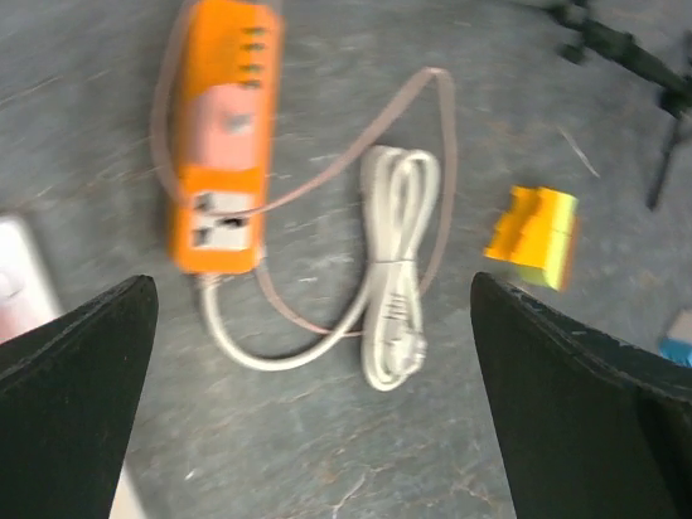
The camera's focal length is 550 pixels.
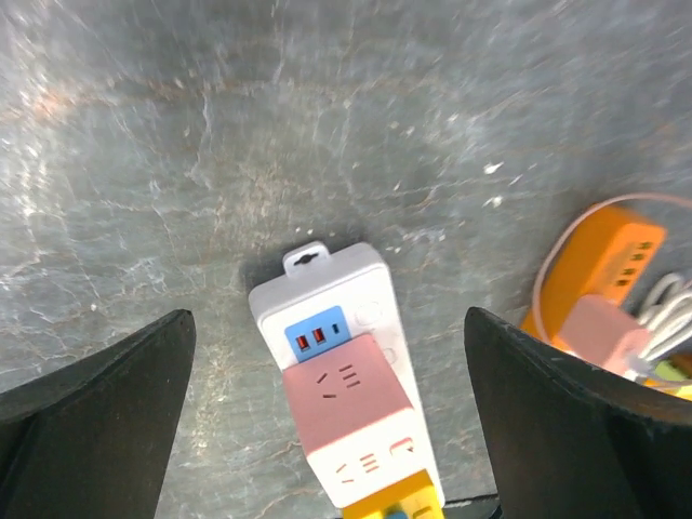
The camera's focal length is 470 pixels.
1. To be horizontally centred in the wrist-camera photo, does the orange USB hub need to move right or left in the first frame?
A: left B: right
B
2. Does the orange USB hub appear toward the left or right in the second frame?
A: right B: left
A
